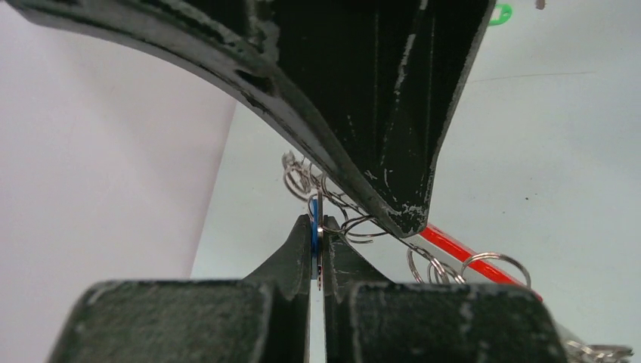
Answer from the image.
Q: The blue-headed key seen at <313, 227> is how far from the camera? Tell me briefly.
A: Roughly 12.3cm.
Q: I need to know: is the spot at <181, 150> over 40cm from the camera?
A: yes
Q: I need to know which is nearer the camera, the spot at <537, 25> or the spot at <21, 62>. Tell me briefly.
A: I'd say the spot at <537, 25>.
